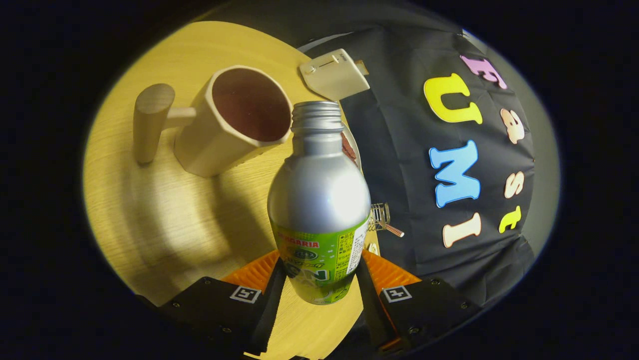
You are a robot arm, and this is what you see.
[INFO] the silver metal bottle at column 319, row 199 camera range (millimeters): 77
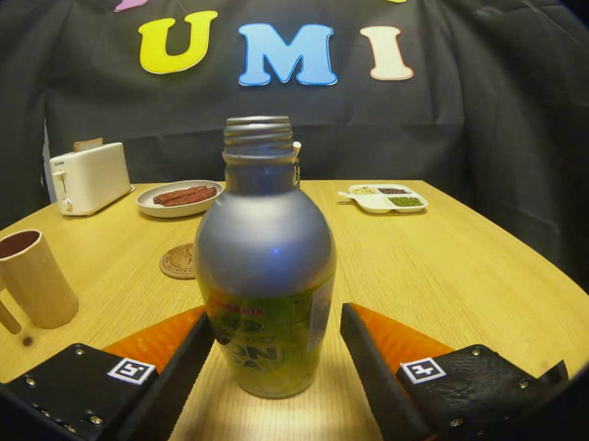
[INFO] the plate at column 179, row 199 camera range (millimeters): 510
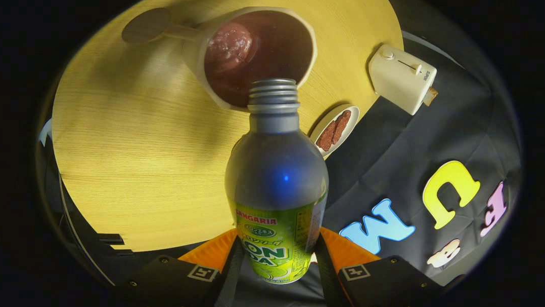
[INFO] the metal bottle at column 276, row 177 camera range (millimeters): 77
